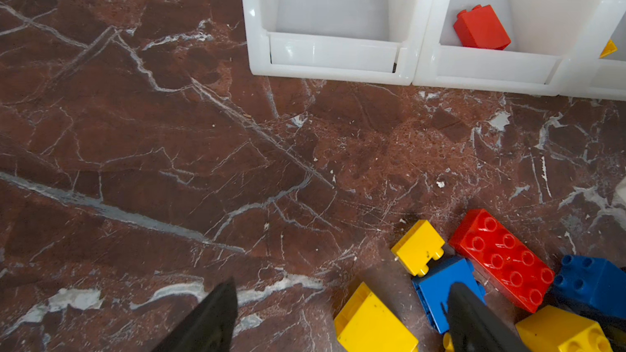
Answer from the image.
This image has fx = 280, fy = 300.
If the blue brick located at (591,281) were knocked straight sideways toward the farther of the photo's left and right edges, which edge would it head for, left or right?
left

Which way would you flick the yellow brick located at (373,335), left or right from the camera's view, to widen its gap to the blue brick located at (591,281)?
left

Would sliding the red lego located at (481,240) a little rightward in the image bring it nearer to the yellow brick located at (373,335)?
no

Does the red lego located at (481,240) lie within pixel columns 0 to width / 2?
no

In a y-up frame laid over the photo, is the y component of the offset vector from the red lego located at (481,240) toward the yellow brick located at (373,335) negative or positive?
negative

